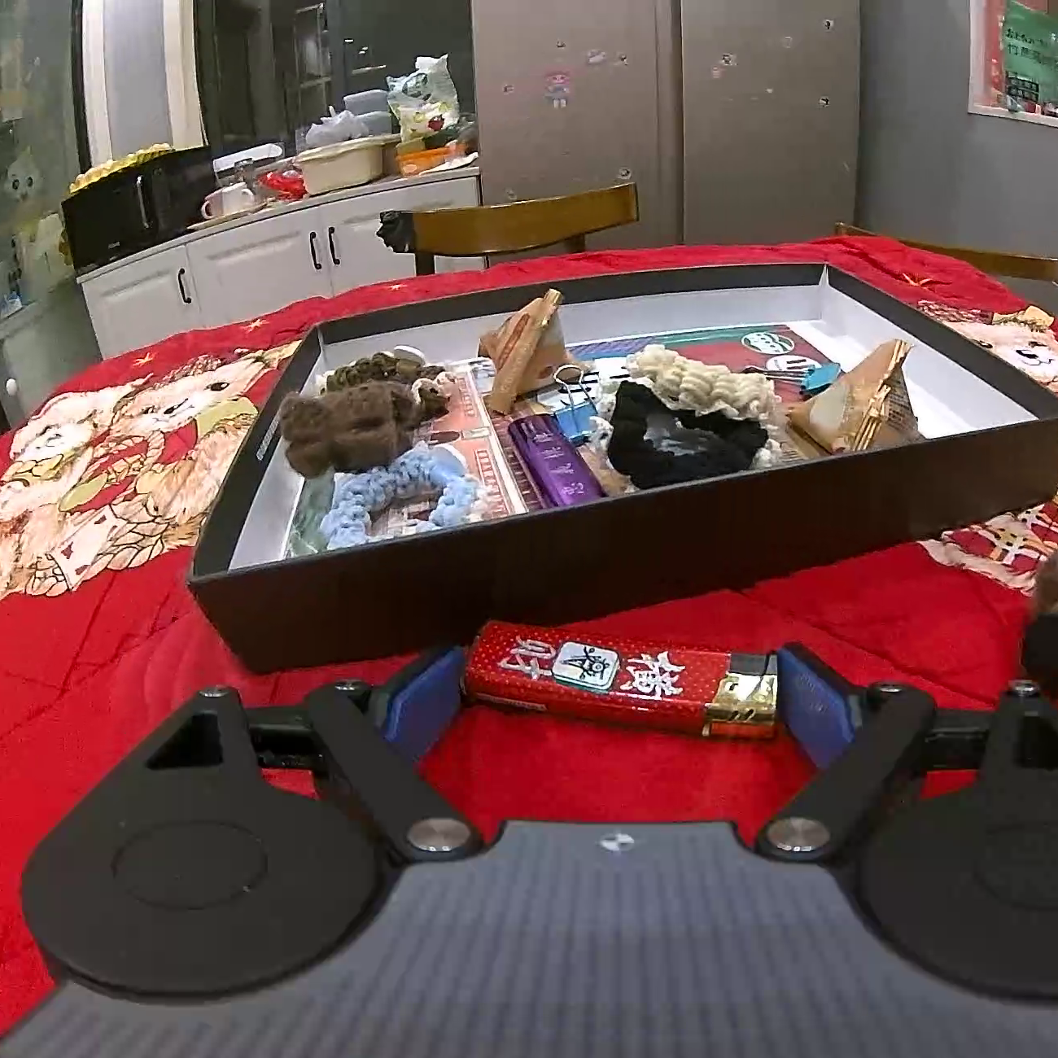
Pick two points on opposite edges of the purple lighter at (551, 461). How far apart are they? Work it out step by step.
Physical size: about 1.9 cm
Opposite edges: (530, 475), (575, 448)
Size in the image = sqrt((575 - 530)^2 + (475 - 448)^2) = 52 px
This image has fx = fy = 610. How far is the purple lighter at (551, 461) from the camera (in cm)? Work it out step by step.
Depth = focal length * physical size / size in the image = 610 * 1.9 / 52 = 22.3 cm
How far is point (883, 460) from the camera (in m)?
0.174
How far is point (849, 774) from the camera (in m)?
0.072
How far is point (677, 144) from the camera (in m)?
1.205
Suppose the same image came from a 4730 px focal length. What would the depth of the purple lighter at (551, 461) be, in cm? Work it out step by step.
Depth = focal length * physical size / size in the image = 4730 * 1.9 / 52 = 172.8 cm
